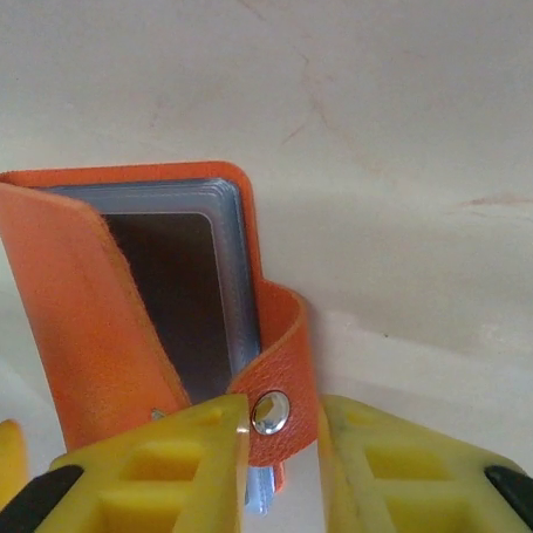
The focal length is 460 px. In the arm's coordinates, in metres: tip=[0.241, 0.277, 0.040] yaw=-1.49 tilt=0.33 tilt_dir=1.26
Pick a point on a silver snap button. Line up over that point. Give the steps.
Silver snap button: at (272, 412)
Going straight down, the gripper lands at: (292, 395)
Error right in the image ≈ -0.004 m
Error up in the image ≈ -0.003 m
Image right, in the arm's axes = (cos(yaw), sin(yaw)) = (cos(-1.49), sin(-1.49)) = (0.081, -0.997)
Image up, in the arm's axes = (-sin(yaw), cos(yaw)) = (0.997, 0.081)
Move = error right * image right + error up * image up = -0.004 * (0.081, -0.997) + (-0.003) * (0.997, 0.081) = (-0.003, 0.004) m
Goal = tip + move = (0.241, 0.277) + (-0.003, 0.004) = (0.238, 0.281) m
Length of the move = sqrt((-0.003)^2 + 0.004^2) = 0.005 m
Lined up before the move (within 0.02 m)? 0.005 < 0.02, so yes
